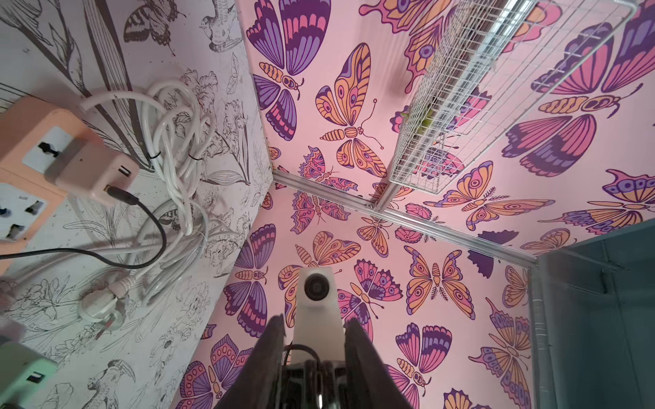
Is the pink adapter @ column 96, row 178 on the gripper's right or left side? I'd say left.
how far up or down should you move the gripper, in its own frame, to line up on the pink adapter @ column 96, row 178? It's 2.2 cm up.
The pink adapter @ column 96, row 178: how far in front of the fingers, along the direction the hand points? About 10.4 cm along the axis.
